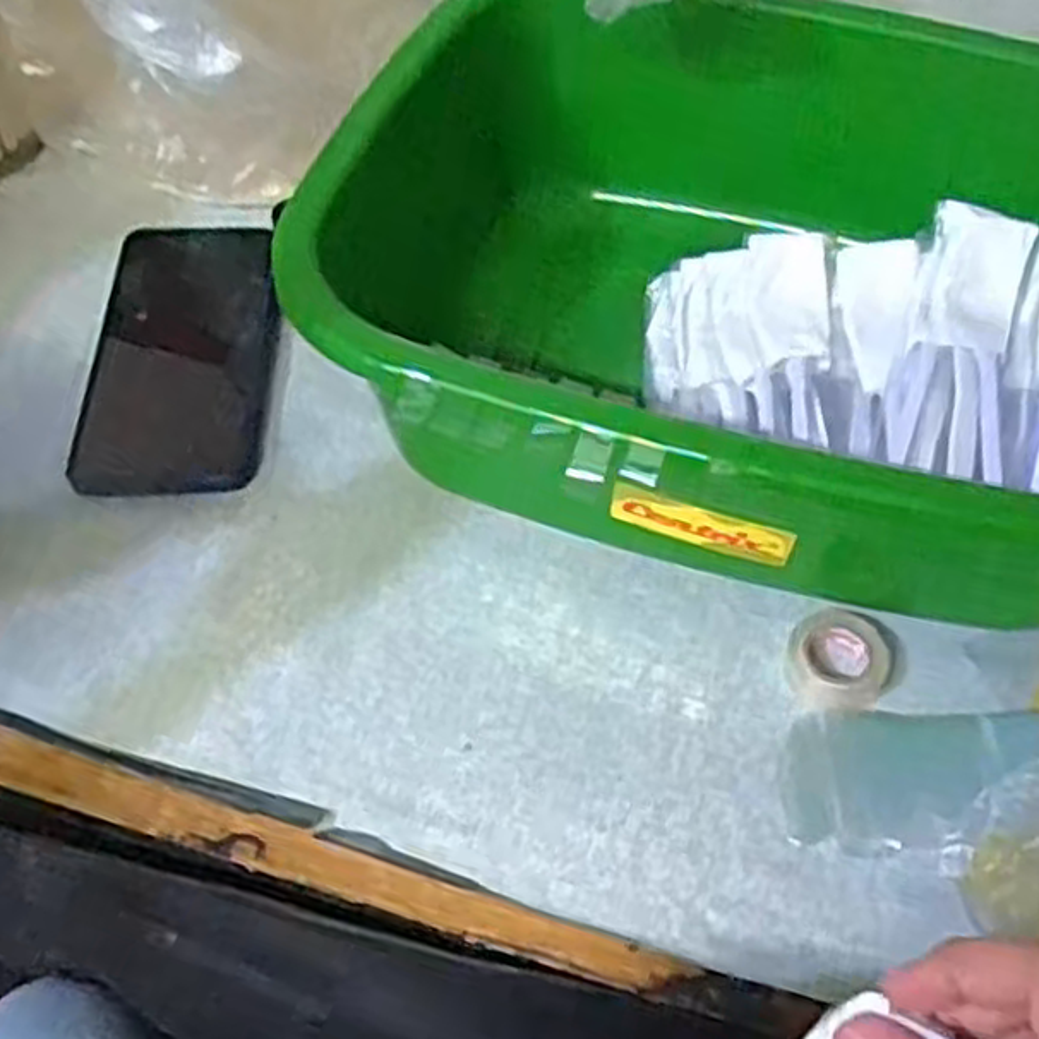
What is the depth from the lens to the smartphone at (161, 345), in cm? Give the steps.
Opposite edges: (202, 228), (157, 496)
True size parallel to the image plane ≈ 13.4 cm
Size in pixels = √((202 − 157)² + (496 − 228)²) = 272 px
Focal length ≈ 1140 px
Depth = focal length × true size ÷ size in pixels = 1140 × 13.4 ÷ 272 = 56.2 cm
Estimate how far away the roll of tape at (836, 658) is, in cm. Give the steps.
Opposite edges: (788, 655), (898, 655)
True size parallel to the image plane ≈ 4.5 cm
Size in pixels = 898 − 788 = 110 px
Depth = focal length × true size ÷ size in pixels = 1140 × 4.5 ÷ 110 = 46.6 cm
